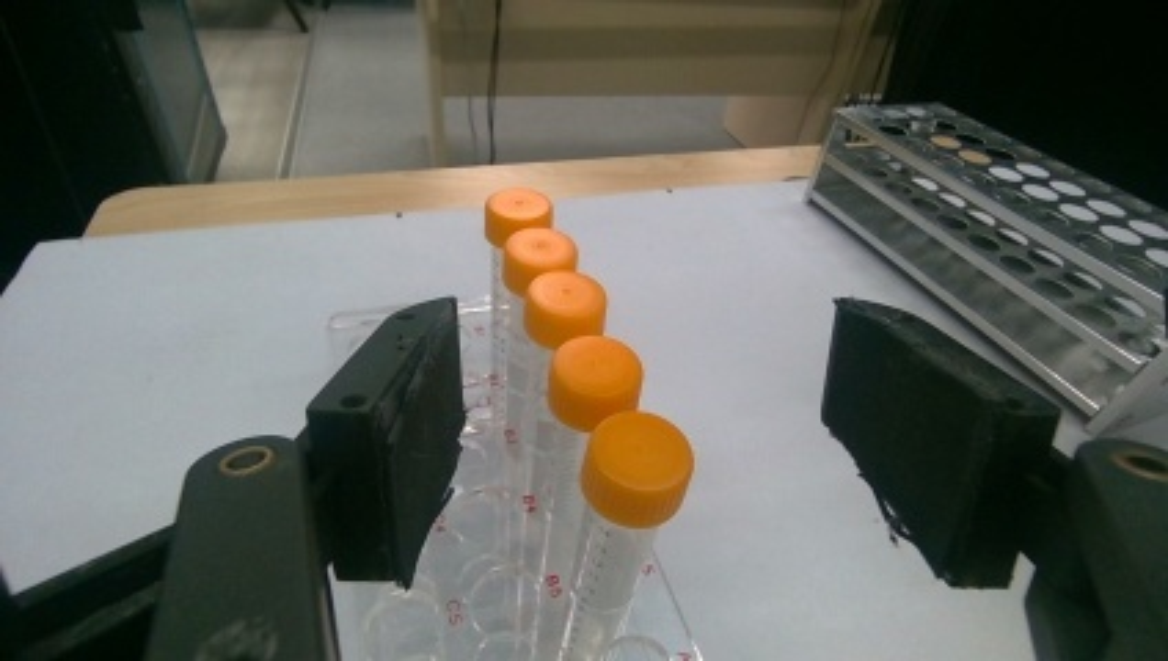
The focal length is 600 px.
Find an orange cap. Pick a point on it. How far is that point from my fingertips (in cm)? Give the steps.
Where the fingertips would meet: pixel (637, 341), depth ≈ 11.2 cm
Orange cap: pixel (637, 455), depth ≈ 11.4 cm
Ahead = object depth - fingertip depth = 11.4 - 11.2 = 0.2 cm
Right of the fingertips ≈ 0.0 cm
Down from the fingertips ≈ 2.2 cm
Distance = √(ahead² + right² + down²) = √(0.2² + 0.0² + 2.2²) = 2.2 cm
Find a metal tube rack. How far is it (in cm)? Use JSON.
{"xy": [1023, 240], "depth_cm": 32.9}
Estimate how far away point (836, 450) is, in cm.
27.7
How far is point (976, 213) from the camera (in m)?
0.35
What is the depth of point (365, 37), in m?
2.94
